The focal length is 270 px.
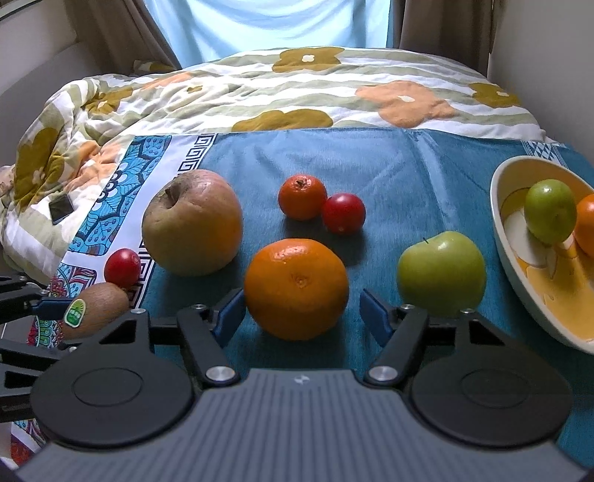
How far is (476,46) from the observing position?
0.938 m

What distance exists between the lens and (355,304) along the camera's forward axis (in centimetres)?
16.8

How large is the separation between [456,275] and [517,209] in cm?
13.8

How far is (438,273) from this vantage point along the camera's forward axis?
12.8 centimetres

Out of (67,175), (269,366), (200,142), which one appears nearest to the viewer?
(269,366)

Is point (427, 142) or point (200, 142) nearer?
point (427, 142)

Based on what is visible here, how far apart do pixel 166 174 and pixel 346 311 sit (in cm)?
23.1

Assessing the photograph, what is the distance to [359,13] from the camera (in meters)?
1.083

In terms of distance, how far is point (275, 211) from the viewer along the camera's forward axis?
22.4 cm

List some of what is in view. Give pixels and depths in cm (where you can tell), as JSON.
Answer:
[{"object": "green fruit", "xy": [551, 211]}, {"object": "phone", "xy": [61, 208]}, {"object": "yellow bowl", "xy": [509, 237]}, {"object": "flowered quilt", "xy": [297, 89], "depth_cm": 76.7}, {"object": "big yellowish apple", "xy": [192, 223], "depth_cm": 15.0}, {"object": "large orange", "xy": [297, 287], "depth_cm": 11.8}]

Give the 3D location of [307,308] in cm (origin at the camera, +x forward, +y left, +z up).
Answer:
(11.7, -0.3, -3.5)

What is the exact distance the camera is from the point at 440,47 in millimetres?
1023

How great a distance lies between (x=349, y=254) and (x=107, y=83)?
142.7 centimetres

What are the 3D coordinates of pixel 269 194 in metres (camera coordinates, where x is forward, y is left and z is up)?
(0.236, 0.026, 0.029)

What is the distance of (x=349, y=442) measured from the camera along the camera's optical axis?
3.7 cm

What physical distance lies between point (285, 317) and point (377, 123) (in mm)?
619

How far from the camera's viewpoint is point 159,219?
153 millimetres

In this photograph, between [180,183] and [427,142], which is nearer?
[180,183]
